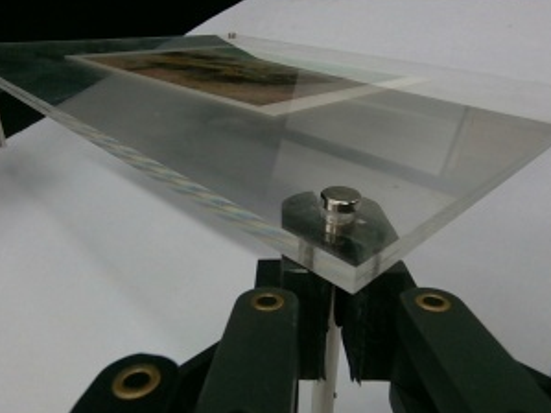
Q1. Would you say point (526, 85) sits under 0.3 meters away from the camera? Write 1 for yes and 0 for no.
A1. 1

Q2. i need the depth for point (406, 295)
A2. Approximately 0.071 meters

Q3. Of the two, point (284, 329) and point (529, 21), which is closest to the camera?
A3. Point (284, 329)

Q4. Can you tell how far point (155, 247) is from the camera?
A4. Approximately 0.222 meters

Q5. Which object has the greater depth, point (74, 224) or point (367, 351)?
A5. Point (74, 224)

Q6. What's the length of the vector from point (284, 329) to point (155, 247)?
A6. Approximately 0.171 meters

